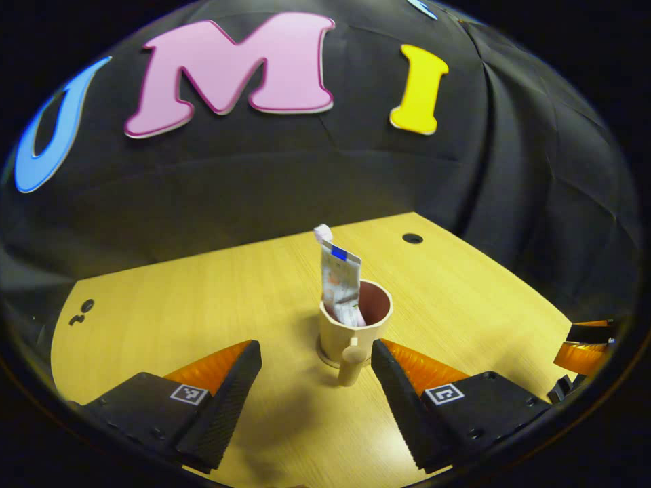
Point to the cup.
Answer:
[354, 325]

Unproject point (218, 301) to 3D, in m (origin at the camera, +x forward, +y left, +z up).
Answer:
(0.314, 0.176, -0.108)

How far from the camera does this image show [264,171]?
362mm

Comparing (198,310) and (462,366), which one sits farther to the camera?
(198,310)

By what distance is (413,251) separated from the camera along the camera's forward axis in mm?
441

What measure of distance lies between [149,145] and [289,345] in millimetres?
412

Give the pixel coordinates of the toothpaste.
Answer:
(340, 281)

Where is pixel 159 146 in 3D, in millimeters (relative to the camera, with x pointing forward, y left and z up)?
(240, 267, 183)

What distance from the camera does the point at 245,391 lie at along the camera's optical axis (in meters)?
0.089

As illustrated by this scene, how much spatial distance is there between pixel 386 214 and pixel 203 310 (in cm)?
50.3

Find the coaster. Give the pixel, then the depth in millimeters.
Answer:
(325, 358), 236 millimeters

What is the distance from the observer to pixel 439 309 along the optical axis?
30.1 cm

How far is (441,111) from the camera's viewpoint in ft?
1.347

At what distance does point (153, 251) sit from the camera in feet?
1.191

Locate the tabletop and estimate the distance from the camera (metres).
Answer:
(466, 305), 0.302 metres

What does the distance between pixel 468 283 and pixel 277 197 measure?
42.3cm

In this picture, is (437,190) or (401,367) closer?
(401,367)

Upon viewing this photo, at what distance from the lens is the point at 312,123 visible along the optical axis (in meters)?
0.334

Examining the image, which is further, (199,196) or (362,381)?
(199,196)

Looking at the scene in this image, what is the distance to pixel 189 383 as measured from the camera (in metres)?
0.068

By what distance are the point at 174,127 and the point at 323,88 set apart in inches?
10.13
